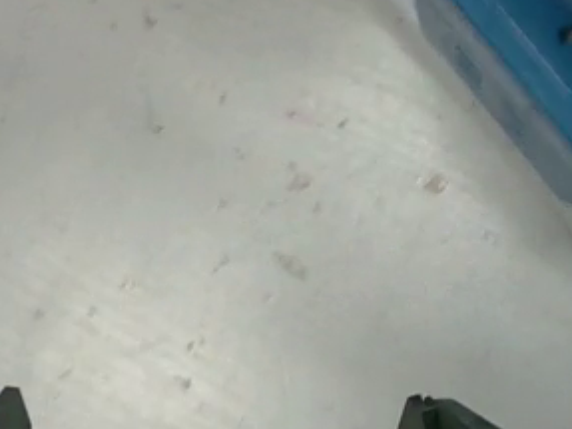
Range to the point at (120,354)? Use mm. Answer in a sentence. In this image, the depth of the point at (120,354) is roughly 251 mm.
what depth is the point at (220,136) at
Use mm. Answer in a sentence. The range from the camera to the point at (220,136) is 251 mm.
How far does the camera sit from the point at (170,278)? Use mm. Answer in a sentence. The point at (170,278) is at a depth of 250 mm.
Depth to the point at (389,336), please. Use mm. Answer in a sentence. Relative to the camera, the point at (389,336) sits at a depth of 237 mm.
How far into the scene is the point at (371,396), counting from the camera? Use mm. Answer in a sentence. From where the picture was taken, the point at (371,396) is about 236 mm away.
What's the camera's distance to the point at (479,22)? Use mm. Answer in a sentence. The range from the camera to the point at (479,22) is 152 mm.
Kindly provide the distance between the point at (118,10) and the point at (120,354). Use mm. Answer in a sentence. The point at (120,354) lies at a distance from the point at (118,10) of about 102 mm.
